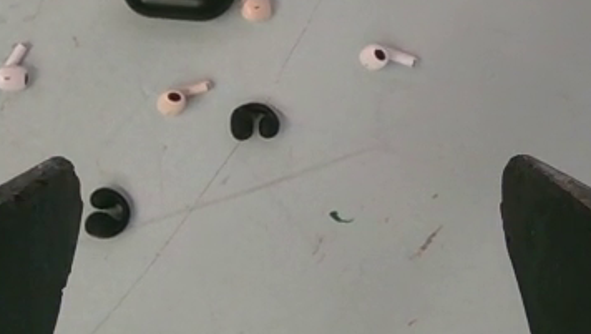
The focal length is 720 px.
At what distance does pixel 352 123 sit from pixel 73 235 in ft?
0.846

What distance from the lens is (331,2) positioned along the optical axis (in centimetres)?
41.6

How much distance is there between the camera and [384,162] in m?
0.386

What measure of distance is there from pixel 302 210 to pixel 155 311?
0.298 feet

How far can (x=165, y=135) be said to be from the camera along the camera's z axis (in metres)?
0.399

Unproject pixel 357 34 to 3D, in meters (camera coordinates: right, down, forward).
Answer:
(0.036, -0.077, 0.409)

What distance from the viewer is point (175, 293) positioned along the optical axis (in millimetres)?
374

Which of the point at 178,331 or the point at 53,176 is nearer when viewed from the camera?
the point at 53,176

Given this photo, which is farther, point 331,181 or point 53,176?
point 331,181

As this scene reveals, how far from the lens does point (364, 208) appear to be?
0.380 metres

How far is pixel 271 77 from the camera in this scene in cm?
40.5

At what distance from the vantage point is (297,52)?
16.06 inches

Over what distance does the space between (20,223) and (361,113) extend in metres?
0.290

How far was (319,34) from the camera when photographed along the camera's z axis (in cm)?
41.1

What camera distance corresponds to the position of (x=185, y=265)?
37.8 centimetres

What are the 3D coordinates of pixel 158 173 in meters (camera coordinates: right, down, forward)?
(-0.075, 0.003, 0.393)

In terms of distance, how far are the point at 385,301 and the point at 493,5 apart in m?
0.180

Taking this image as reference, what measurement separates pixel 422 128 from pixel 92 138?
0.184m

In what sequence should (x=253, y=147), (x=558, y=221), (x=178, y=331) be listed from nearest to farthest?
(x=558, y=221) → (x=178, y=331) → (x=253, y=147)

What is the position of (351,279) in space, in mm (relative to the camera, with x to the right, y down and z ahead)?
(28, 56, 370)

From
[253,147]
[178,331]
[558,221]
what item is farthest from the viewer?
[253,147]

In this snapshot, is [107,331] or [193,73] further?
[193,73]

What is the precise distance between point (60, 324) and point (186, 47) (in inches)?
6.49
